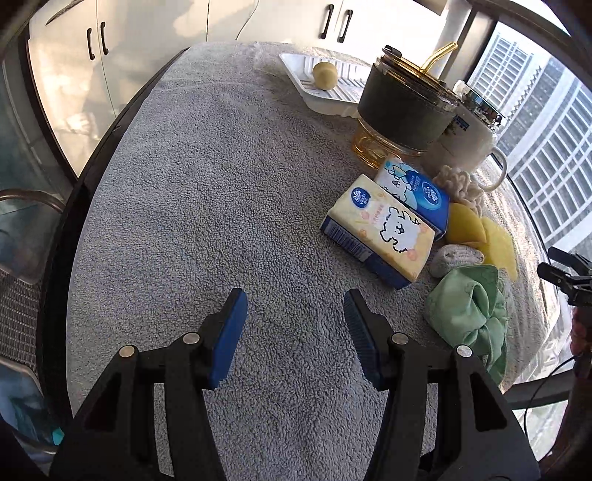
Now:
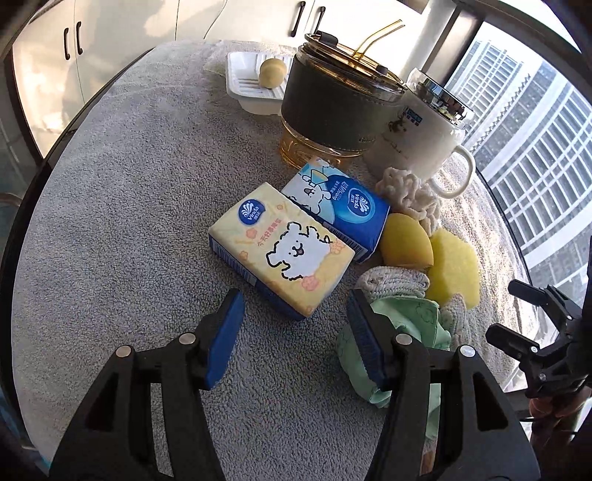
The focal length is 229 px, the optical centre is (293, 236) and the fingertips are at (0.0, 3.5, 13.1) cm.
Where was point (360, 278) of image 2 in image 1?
[439, 253]
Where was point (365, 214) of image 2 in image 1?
[436, 202]
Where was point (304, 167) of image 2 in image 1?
[386, 163]
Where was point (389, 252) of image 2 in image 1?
[454, 233]
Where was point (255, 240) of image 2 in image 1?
[369, 221]
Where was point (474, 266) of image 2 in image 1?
[511, 249]
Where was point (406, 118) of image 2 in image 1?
[456, 123]
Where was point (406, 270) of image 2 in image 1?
[467, 247]
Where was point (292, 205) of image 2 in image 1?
[386, 193]
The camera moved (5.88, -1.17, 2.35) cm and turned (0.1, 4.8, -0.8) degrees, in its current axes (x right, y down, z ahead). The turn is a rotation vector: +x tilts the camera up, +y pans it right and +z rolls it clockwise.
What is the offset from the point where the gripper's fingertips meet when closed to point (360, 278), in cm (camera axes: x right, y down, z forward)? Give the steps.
In image 1: (439, 253)
Lens distortion: too large to triangulate
Depth: about 14.0 cm
Right of the camera: about 4.3 cm
Down from the camera: about 2.7 cm
From the fingertips = (right, down, depth) - fingertips = (4.3, 2.7, 14.0) - (0.0, 3.5, 13.1) = (4.3, -0.8, 0.9) cm
Between the fingers? maybe
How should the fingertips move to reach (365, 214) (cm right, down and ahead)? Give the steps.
In image 1: (436, 202)
Lens distortion: too large to triangulate
Depth: about 15.6 cm
Right of the camera: about 5.1 cm
Down from the camera: about -1.6 cm
From the fingertips = (right, down, depth) - fingertips = (5.1, -1.6, 15.6) - (0.0, 3.5, 13.1) = (5.1, -5.1, 2.5) cm
Between the fingers? no
